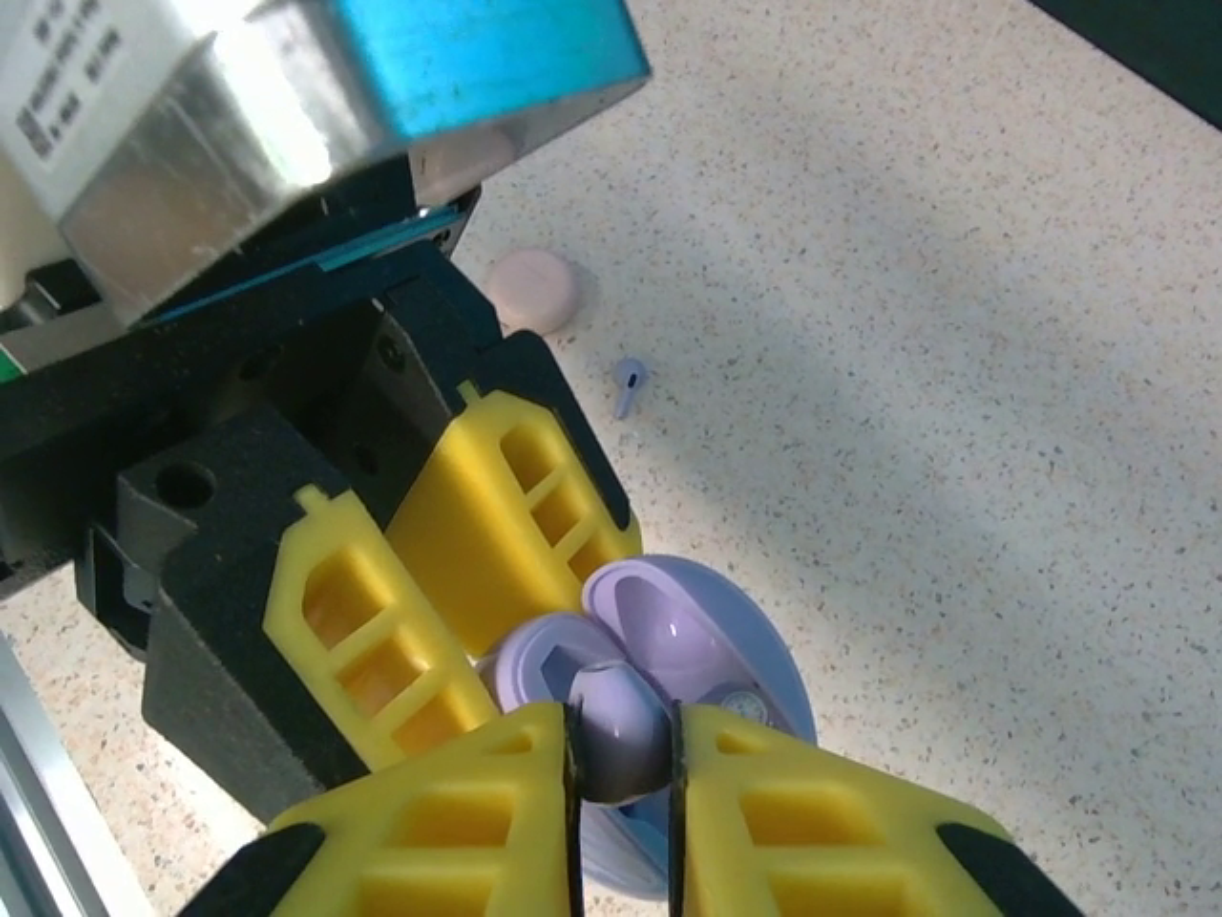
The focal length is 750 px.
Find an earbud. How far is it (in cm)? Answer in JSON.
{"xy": [621, 734], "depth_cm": 8.3}
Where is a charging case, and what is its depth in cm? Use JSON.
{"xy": [697, 652], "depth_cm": 11.5}
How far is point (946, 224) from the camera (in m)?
0.43
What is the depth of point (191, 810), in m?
0.31
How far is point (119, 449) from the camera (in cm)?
8.9
